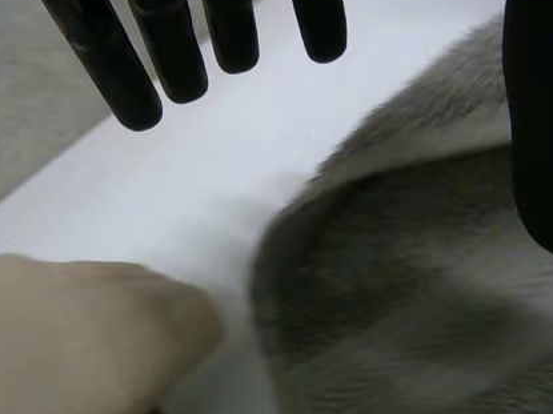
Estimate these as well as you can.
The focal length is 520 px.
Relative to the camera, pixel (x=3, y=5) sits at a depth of 47.0 cm.
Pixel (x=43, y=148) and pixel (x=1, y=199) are 5.9 cm apart.
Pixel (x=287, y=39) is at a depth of 51.1 cm.
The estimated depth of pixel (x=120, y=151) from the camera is 47.7 cm.
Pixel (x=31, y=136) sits 50.3 cm from the camera.
